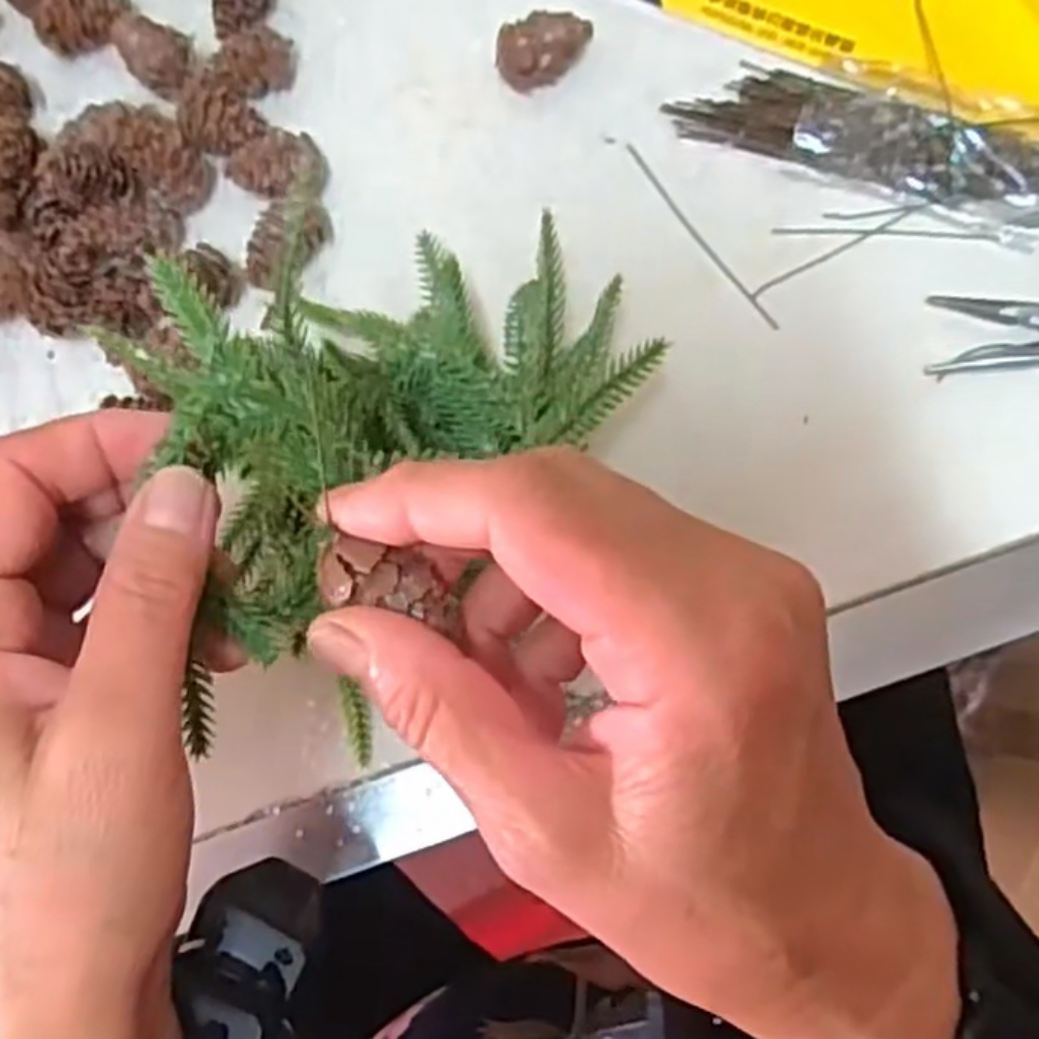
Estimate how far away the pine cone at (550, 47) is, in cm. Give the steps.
Edge pixels: (495, 40), (591, 40)
Physical span ≈ 3.5 cm
Apparent span = 591 − 495 = 96 px
Focal length ≈ 980 px
Distance = focal length × physical span ÷ apparent span = 980 × 3.5 ÷ 96 = 35.7 cm
